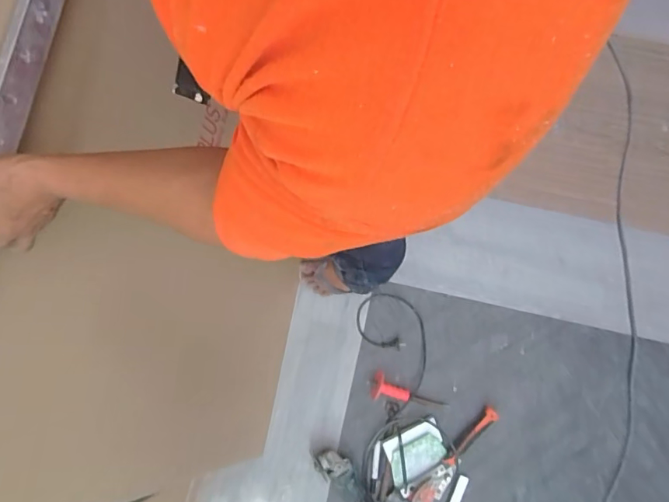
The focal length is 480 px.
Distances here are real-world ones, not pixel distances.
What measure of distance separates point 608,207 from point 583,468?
0.752 metres

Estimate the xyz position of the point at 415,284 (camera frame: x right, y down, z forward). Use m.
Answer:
(0.233, 0.095, 1.368)

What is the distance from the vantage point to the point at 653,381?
4.373 ft

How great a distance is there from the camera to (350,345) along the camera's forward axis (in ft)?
4.400

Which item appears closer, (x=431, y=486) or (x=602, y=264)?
(x=431, y=486)

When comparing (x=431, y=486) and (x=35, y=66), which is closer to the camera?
(x=35, y=66)

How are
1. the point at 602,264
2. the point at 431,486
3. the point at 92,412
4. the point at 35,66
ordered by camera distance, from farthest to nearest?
the point at 602,264
the point at 431,486
the point at 92,412
the point at 35,66

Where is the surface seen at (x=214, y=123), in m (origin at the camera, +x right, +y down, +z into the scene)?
(-0.230, -0.244, 0.920)

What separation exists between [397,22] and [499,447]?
1.344 metres

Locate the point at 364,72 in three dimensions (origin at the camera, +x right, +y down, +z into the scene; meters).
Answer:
(0.010, -0.058, 0.156)

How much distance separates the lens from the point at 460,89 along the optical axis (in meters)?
0.153

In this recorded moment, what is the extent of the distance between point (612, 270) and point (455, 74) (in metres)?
1.454

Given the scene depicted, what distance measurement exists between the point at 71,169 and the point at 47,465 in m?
0.471

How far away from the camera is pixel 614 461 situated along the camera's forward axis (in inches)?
49.38

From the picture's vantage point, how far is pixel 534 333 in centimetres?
134.5

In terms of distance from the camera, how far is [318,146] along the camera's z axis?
184mm

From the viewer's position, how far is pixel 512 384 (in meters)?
1.310

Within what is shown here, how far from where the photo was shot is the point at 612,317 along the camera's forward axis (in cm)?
134.5

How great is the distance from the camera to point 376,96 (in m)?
0.158

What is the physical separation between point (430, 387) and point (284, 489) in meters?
0.480

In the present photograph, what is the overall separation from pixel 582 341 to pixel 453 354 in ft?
1.205

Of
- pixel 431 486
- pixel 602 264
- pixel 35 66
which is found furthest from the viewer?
pixel 602 264

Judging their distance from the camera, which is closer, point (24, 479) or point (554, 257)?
point (24, 479)
